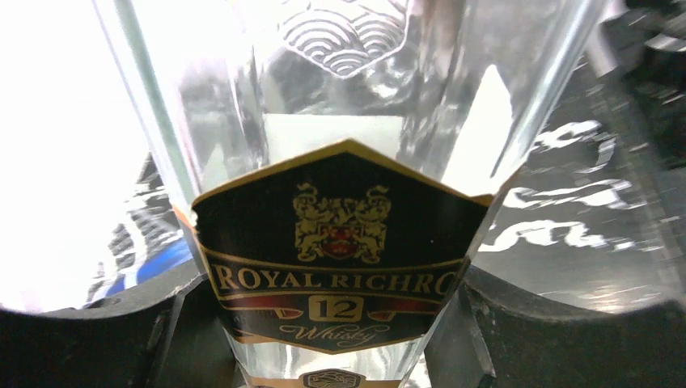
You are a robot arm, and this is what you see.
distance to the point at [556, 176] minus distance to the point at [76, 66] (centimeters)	-27
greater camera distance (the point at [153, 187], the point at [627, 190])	point at [153, 187]
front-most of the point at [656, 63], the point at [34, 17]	point at [656, 63]
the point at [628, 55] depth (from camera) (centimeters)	33
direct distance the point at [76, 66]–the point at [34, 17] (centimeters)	8
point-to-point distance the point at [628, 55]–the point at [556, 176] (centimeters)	14
